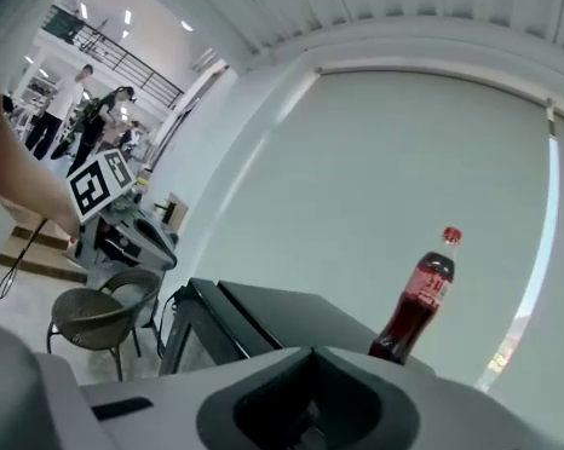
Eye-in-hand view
(1) How long would a straight line from the fridge near x=248, y=311 to the spot at pixel x=363, y=111 be?
Solution: 49.2 in.
(2) Depth-wise, the spot at pixel x=350, y=172 or the spot at pixel x=212, y=351: which comes first?
Solution: The spot at pixel x=212, y=351.
(3) how far is the spot at pixel x=310, y=276 from the spot at pixel x=350, y=172 in real life
Solution: 22.2 in.
(4) Is the distance from the camera to the spot at pixel x=363, y=111 smaller than the distance from the camera to the fridge near x=248, y=311?
Solution: No.
(5) Check which of the spot at pixel x=291, y=277 and the spot at pixel x=200, y=208 is farther from the camera.
Solution: The spot at pixel x=200, y=208.
(6) Depth of the spot at pixel x=455, y=367 from the viewer?
Solution: 13.3 in.
(7) Checking: how far is the spot at pixel x=291, y=277 from the spot at pixel x=200, y=208?
Solution: 33.5 in.
(8) What is the distance between the camera and the spot at pixel x=310, y=276?
Solution: 32.2 in.
